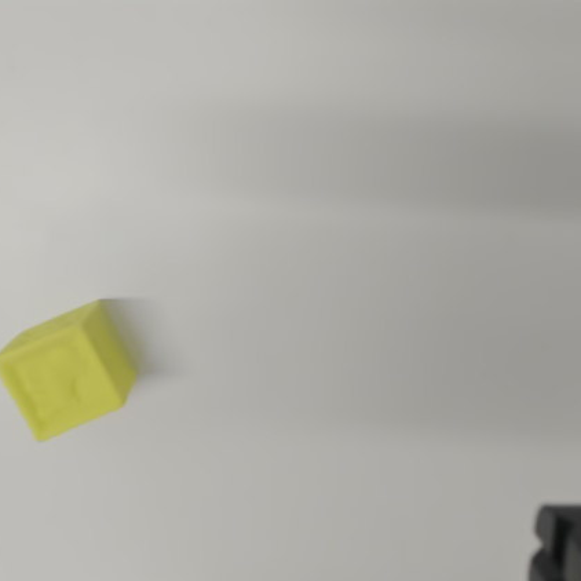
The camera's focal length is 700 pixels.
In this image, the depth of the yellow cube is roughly 38.3 cm.
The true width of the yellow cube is 7.0 cm.
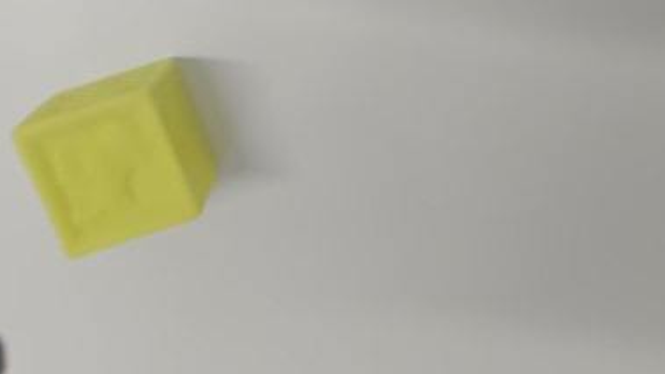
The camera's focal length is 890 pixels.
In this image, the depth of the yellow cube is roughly 33.1 cm.
